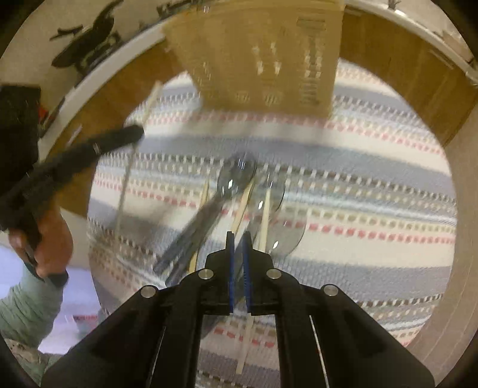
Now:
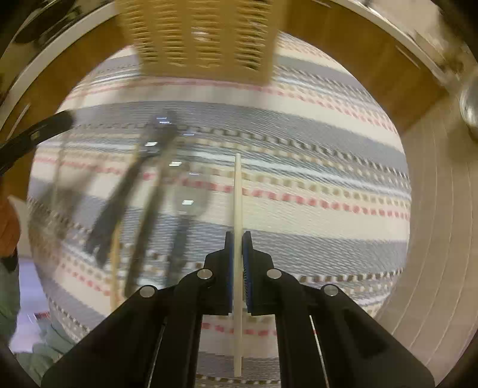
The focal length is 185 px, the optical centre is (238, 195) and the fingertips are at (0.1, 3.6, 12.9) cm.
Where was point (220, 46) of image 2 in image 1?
[279, 81]
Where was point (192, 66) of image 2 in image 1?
[253, 101]
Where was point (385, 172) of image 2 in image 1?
[435, 200]
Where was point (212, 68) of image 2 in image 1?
[273, 103]
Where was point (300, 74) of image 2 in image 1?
[358, 105]
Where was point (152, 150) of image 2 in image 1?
[233, 190]
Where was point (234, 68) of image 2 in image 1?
[294, 103]
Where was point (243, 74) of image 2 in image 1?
[303, 108]
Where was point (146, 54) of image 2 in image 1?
[205, 89]
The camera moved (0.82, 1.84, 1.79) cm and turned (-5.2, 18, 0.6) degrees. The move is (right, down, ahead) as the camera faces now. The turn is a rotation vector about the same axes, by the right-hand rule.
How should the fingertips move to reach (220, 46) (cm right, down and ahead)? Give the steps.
Match in image 1: (279, 81)
Lens distortion: too large to triangulate
Depth ≈ 14.5 cm
Right of the camera ≈ -1.9 cm
Down from the camera ≈ -15.5 cm
From the fingertips = (right, down, depth) - fingertips = (-1.9, -15.5, 14.5) - (0.1, 3.6, 12.9) = (-2.0, -19.1, 1.6) cm
If I closed now, would that point be between the fingertips? no
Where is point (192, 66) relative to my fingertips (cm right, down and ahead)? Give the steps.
Match in image 1: (253, 101)
Lens distortion: too large to triangulate
Depth ≈ 17.7 cm
Right of the camera ≈ -5.5 cm
Down from the camera ≈ -15.5 cm
From the fingertips = (right, down, depth) - fingertips = (-5.5, -15.5, 17.7) - (0.1, 3.6, 12.9) = (-5.6, -19.1, 4.8) cm
If I closed now, would that point be between the fingertips? no
